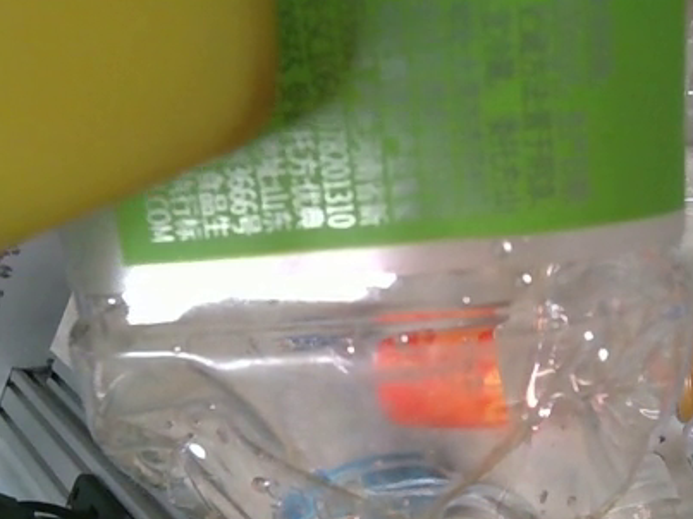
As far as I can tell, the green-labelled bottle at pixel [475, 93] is 5.2cm from the camera.
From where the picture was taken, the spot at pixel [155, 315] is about 6.0cm away.
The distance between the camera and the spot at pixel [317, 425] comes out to 6.1cm.
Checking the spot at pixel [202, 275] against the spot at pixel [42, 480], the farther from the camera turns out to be the spot at pixel [42, 480].
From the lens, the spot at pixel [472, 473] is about 6.0cm away.
